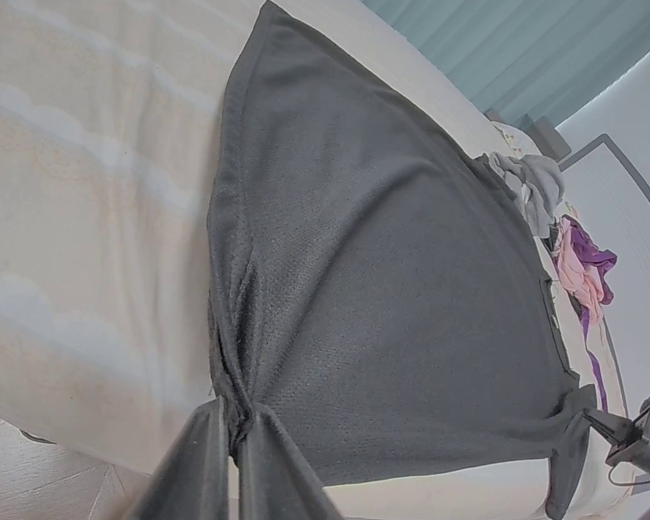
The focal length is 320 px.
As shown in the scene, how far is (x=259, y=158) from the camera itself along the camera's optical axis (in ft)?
0.583

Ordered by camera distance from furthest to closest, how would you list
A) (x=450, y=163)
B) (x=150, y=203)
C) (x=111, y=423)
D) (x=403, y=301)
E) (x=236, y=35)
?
1. (x=450, y=163)
2. (x=236, y=35)
3. (x=403, y=301)
4. (x=150, y=203)
5. (x=111, y=423)

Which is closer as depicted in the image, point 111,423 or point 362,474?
point 111,423

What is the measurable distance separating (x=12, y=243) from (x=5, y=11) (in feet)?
0.535

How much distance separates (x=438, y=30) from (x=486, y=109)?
0.552 meters

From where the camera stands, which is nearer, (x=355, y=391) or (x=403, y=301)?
(x=355, y=391)

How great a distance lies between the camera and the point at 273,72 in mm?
242

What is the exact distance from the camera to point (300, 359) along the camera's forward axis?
0.139 meters

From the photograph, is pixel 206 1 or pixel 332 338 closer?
pixel 332 338

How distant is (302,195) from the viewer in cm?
18.6

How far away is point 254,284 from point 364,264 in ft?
0.274

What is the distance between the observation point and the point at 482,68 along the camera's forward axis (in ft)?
5.037

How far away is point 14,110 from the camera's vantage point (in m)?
0.089

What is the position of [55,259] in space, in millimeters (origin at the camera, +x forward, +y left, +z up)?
(87, 93, -1)

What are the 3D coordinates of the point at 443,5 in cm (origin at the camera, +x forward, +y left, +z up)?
(129.6, -63.7, 117.0)

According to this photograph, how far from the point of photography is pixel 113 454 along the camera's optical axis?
0.361ft

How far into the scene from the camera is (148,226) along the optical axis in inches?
4.66

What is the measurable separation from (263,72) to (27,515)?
610mm

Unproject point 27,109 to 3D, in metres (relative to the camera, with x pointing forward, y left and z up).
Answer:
(0.094, 0.127, 0.068)

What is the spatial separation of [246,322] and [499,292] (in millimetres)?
297

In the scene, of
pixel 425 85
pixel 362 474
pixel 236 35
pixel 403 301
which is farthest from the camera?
pixel 425 85

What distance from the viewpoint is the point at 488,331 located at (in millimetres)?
276

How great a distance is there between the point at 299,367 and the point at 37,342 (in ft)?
0.339
